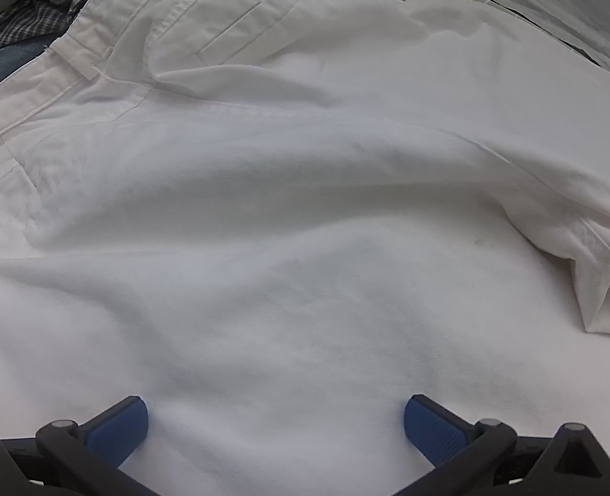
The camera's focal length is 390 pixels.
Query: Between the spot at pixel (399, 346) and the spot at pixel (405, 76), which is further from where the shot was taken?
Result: the spot at pixel (405, 76)
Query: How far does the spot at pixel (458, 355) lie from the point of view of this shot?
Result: 14.2cm
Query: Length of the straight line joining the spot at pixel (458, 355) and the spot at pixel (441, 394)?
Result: 1.7cm
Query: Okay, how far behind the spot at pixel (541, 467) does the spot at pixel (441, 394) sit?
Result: 7.1cm
